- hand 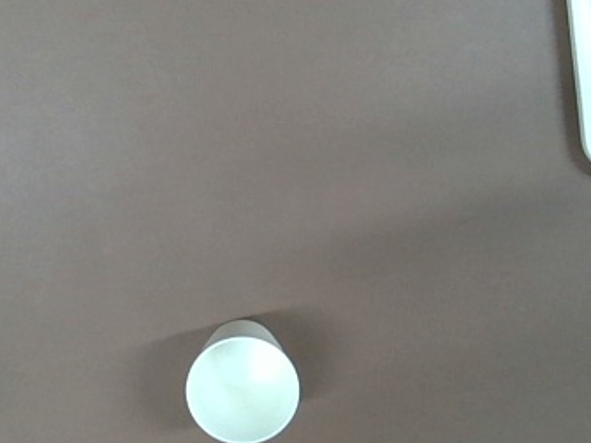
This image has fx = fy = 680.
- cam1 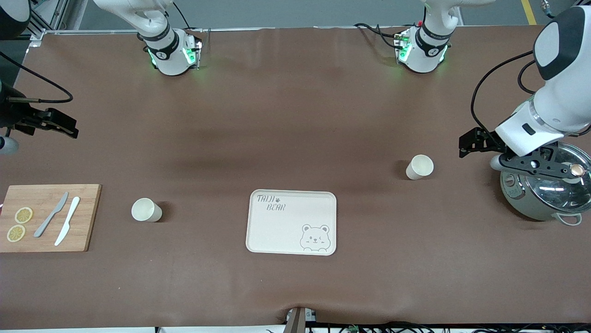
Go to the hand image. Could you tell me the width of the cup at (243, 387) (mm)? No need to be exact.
76
